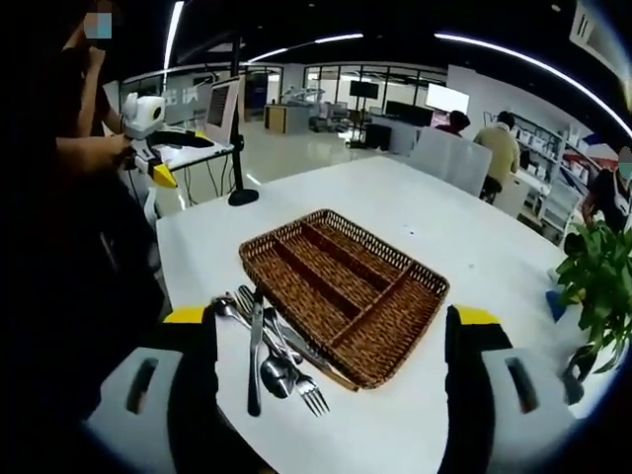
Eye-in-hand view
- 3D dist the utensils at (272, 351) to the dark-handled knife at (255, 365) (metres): 0.037
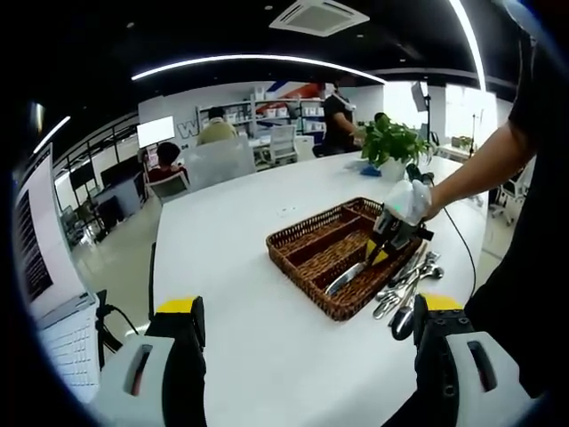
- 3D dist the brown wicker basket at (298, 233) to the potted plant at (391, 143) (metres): 0.605
